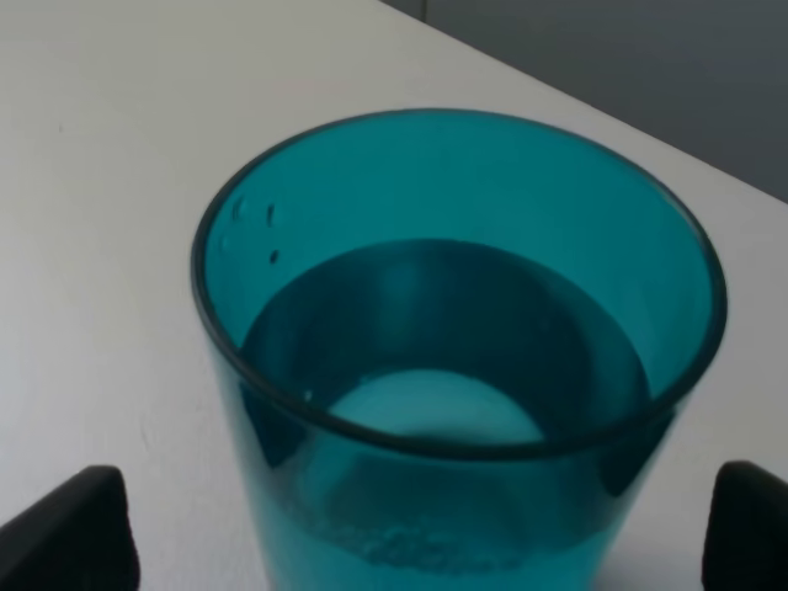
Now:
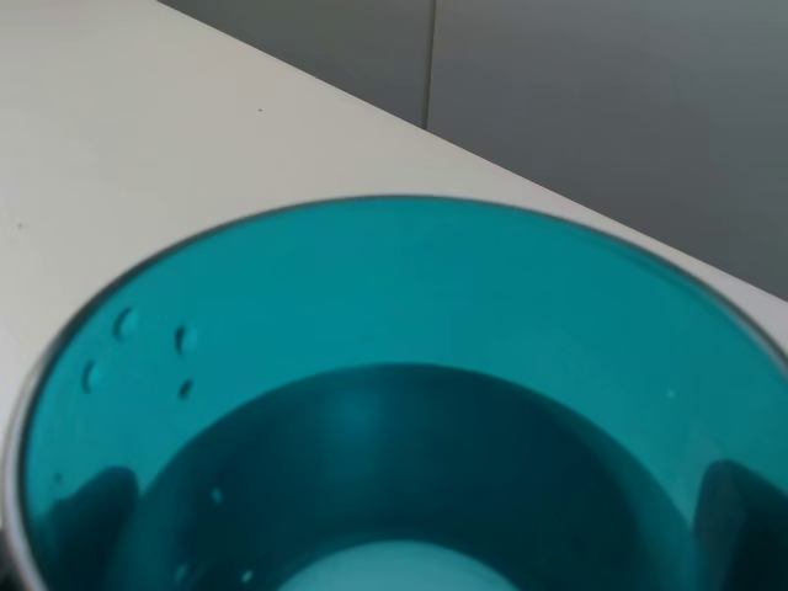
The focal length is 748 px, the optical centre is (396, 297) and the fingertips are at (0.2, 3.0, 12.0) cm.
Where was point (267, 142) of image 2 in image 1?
[278, 43]
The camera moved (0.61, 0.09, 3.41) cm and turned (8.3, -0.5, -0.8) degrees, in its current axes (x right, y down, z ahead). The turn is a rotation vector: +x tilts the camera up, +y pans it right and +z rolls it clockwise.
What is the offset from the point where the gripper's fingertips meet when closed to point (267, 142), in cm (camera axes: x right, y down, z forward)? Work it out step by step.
Same point in image 1: (278, 43)
Lens distortion: small
Corrected for the turn = (278, 43) rotated by (-8.3, 0.5, 0.8) degrees = (292, 158)
Disparity in x = 292 - 267 = 25 px
Pixels from centre = 292 - 396 = -104 px
Depth = (focal length × move right - pixels from centre × move ahead) / disparity = (748 × 0.61 - (-104) × 3.41) / 25 = (456.28 - (-354.64)) / 25 = 810.92 / 25 = 32.4 cm
Right of the camera = (x - centre x) × depth / focal length = (267 - 396) × 32.4 / 748 = -5.6 cm
Down from the camera = (y - centre y) × depth / focal length = (142 - 297) × 32.4 / 748 = -6.7 cm
Offset = (right, down, depth) - fingertips = (-5.6, -6.7, 32.4) - (0.2, 3.0, 12.0) = (-5.8, -9.7, 20.4) cm
Between the fingers? no
